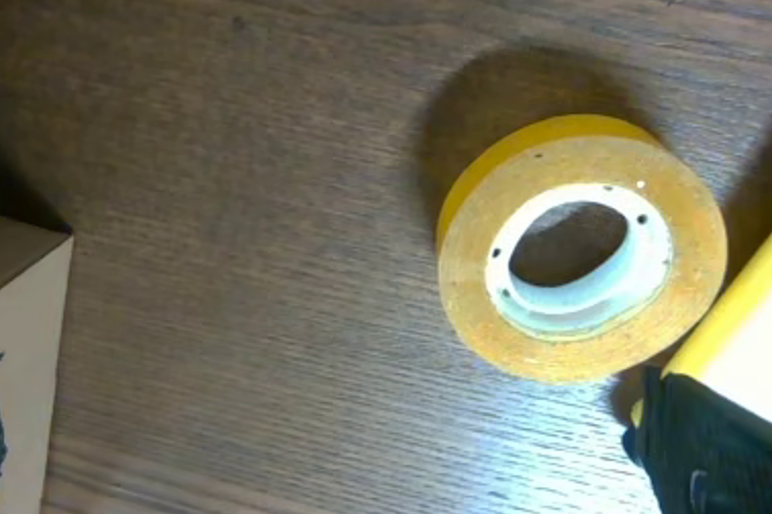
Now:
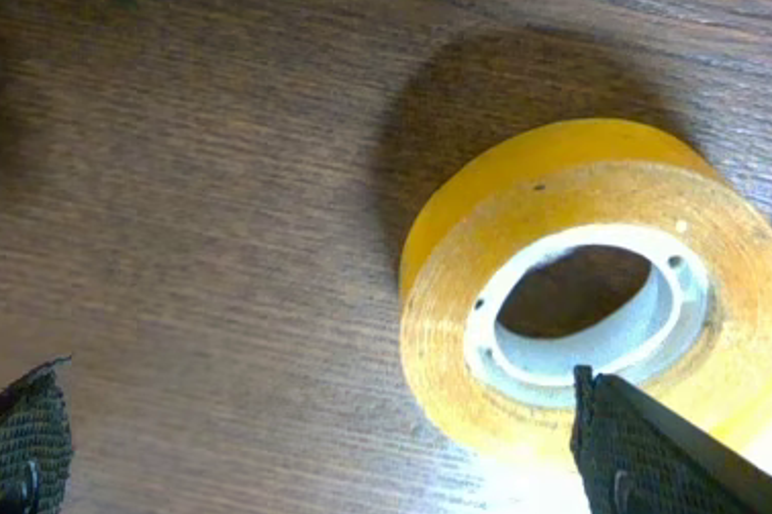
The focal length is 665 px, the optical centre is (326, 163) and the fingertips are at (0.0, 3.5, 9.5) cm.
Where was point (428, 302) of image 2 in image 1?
[459, 247]
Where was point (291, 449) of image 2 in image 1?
[346, 384]
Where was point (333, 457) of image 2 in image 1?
[381, 391]
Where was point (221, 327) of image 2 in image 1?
[296, 279]
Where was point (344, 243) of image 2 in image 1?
[394, 211]
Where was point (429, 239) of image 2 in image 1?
[459, 198]
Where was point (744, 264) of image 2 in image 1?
[687, 213]
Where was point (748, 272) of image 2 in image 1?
[691, 219]
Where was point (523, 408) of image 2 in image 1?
[530, 329]
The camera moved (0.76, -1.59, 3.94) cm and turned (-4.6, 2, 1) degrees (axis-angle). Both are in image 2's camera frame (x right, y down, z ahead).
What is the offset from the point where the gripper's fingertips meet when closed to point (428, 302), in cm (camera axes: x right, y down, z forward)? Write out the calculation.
Same point in image 1: (459, 247)
Lens distortion: small
Without the rotation = (459, 247) rotated by (4.6, -2, -1) degrees = (435, 191)
Parallax in y = 191 - 302 = -111 px
Pixels from centre = 191 - 163 = 28 px
Depth = (focal length * move down - pixels from centre * move ahead) / parallax = (665 * (-1.59) - 28 * 3.94) / (-111) = (-1057.35 - 110.32) / (-111) = -1167.67 / (-111) = 10.5 cm
Right of the camera = (x - centre x) * depth / focal length = (428 - 326) * 10.5 / 665 = 1.6 cm
Down from the camera = (y - centre y) * depth / focal length = (302 - 163) * 10.5 / 665 = 2.2 cm
From the fingertips = (right, down, depth) - fingertips = (1.6, 2.2, 10.5) - (0.0, 3.5, 9.5) = (1.6, -1.3, 1.0) cm
Would the fingertips close on that exact spot? maybe
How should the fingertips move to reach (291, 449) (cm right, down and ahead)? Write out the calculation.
Same point in image 1: (346, 384)
Lens distortion: small
Without the rotation = (346, 384) rotated by (4.6, -2, -1) degrees = (326, 326)
Parallax in y = 326 - 449 = -123 px
Pixels from centre = 326 - 163 = 163 px
Depth = (focal length * move down - pixels from centre * move ahead) / parallax = (665 * (-1.59) - 163 * 3.94) / (-123) = (-1057.35 - 642.22) / (-123) = -1699.57 / (-123) = 13.8 cm
Right of the camera = (x - centre x) * depth / focal length = (291 - 326) * 13.8 / 665 = -0.7 cm
Down from the camera = (y - centre y) * depth / focal length = (449 - 163) * 13.8 / 665 = 5.9 cm
From the fingertips = (right, down, depth) - fingertips = (-0.7, 5.9, 13.8) - (0.0, 3.5, 9.5) = (-0.7, 2.4, 4.3) cm
Would the fingertips close on that exact spot? no
